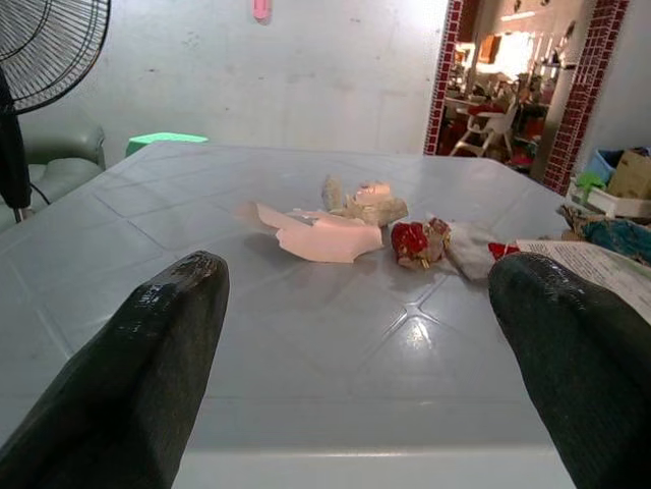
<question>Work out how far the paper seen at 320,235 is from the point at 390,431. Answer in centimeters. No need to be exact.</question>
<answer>22 cm</answer>
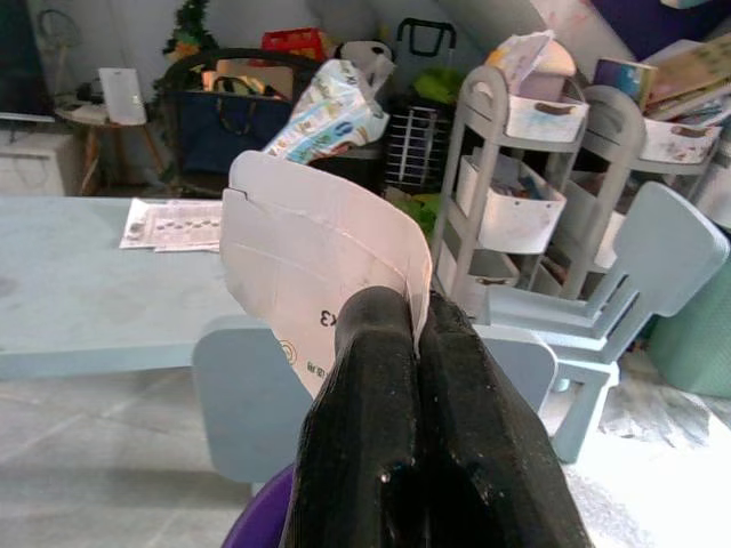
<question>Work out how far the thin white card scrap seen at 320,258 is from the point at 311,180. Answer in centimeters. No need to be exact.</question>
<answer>2 cm</answer>
